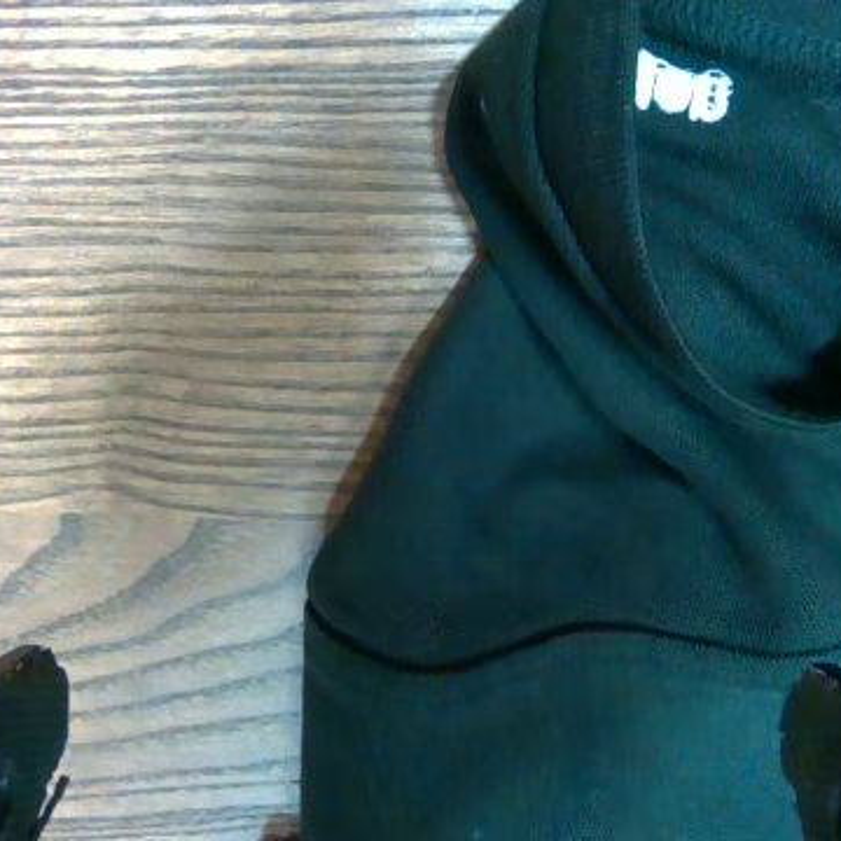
Please report the distance between the lens and the black fabric near column 779, row 445. No need to be exact. Don't use digits.
Answer:
fifteen centimetres
Shift the hand to face the black fabric near column 779, row 445: how much over and up or down? No need to be exact. Don't use digits.
Answer:
seven centimetres to the right, zero centimetres up
